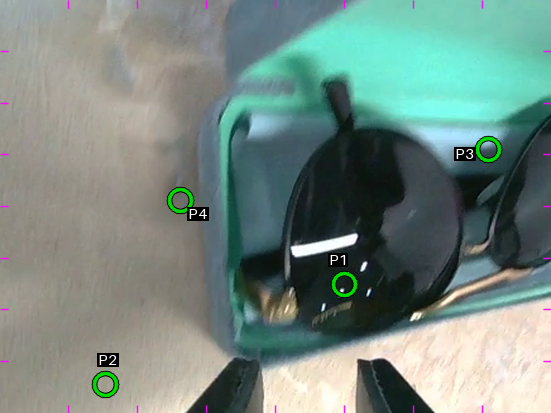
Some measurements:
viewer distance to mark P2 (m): 0.115
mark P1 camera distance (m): 0.113
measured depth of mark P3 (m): 0.149
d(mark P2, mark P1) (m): 0.060
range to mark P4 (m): 0.126
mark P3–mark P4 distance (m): 0.094
